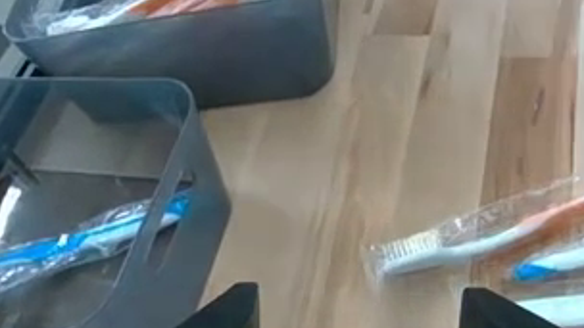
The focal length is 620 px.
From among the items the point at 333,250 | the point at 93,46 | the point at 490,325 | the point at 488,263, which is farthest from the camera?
the point at 93,46

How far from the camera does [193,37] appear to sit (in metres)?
0.37

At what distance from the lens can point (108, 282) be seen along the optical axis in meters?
0.35

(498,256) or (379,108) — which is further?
(379,108)

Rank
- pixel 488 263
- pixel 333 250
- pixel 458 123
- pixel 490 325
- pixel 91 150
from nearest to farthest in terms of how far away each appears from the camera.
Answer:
pixel 490 325, pixel 488 263, pixel 333 250, pixel 458 123, pixel 91 150

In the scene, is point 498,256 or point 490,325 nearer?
point 490,325

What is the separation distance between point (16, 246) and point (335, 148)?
193 mm

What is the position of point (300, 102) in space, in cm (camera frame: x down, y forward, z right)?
(-3.8, 39.9, 0.6)

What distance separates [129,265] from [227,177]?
0.12m

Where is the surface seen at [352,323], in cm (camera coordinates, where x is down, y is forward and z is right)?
(7.8, 29.7, 2.9)

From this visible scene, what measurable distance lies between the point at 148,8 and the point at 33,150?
127 millimetres

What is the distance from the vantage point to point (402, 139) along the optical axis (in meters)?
0.36

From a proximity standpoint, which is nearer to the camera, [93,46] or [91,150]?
[93,46]

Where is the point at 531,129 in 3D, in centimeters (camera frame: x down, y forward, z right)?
(-1.9, 34.0, 13.1)

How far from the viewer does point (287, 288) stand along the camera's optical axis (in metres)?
0.32

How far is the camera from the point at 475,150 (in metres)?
0.34

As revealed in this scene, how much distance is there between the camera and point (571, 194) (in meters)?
0.31

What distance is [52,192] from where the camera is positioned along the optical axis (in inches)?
15.91

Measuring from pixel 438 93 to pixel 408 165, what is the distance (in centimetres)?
5.6

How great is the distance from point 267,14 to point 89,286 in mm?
183

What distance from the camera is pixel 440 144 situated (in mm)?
350

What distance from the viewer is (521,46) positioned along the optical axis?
1.244 ft

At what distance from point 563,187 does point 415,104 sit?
0.10m
